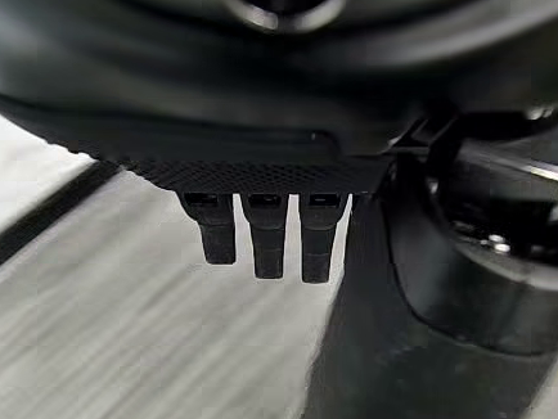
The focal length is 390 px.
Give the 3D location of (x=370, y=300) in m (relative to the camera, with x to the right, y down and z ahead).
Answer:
(0.015, 0.015, 0.062)

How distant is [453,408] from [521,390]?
1.1cm

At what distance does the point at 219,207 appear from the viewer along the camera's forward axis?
0.398 ft

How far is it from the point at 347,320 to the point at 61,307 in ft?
1.993

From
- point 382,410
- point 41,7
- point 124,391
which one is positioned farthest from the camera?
point 124,391

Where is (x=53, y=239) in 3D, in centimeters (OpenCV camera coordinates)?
(-33.3, 4.7, 60.3)

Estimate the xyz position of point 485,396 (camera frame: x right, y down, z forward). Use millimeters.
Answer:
(32, 29, 57)

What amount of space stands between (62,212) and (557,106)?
66.9 cm

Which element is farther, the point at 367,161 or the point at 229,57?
the point at 367,161

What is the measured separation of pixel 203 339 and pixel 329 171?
527mm

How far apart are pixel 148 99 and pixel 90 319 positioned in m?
0.594

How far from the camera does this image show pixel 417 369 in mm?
58

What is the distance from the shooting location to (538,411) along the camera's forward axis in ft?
1.667

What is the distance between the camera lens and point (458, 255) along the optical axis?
5.1cm

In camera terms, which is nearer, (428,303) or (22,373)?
(428,303)

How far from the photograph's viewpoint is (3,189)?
530 millimetres

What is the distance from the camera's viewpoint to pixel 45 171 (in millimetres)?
558

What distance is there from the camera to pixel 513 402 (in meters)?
0.058

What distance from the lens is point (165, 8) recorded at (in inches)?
1.73

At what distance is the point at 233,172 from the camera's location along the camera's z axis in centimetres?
8.1

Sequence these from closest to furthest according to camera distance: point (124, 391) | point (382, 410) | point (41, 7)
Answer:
point (41, 7), point (382, 410), point (124, 391)

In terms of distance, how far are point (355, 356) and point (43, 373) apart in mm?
612

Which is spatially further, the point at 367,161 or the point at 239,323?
the point at 239,323
